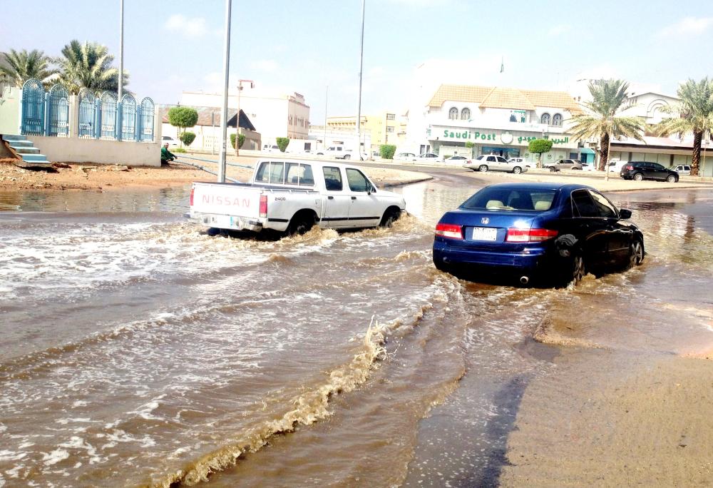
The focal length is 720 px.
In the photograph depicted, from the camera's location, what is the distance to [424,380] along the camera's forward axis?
5430 mm

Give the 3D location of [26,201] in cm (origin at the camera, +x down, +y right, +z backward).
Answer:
(-102, -793, -1725)

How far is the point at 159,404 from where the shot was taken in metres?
4.61

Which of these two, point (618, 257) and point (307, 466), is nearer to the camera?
point (307, 466)

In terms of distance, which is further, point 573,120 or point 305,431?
point 573,120

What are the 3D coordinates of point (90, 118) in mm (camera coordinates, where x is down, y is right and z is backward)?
(-4817, -10223, -27688)

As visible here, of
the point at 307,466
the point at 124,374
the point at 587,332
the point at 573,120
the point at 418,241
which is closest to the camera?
the point at 307,466

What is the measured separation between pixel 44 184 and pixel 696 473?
20816mm

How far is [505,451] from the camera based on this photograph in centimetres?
415

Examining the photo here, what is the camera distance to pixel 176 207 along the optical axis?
59.6 ft

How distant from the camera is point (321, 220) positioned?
13.1m

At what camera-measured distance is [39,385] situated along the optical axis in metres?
4.88

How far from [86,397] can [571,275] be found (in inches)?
251

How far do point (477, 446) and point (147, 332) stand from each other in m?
3.42

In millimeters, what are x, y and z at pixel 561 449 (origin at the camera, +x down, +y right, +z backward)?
(1196, 1196, -4195)

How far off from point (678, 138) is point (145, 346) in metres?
77.6

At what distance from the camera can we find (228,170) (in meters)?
32.8

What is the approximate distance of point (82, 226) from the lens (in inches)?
521

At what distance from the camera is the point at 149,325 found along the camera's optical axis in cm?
662

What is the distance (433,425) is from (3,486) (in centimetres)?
244

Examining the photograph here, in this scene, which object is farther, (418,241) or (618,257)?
(418,241)

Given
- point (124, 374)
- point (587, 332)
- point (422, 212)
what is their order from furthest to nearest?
1. point (422, 212)
2. point (587, 332)
3. point (124, 374)

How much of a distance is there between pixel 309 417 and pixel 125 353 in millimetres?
1963
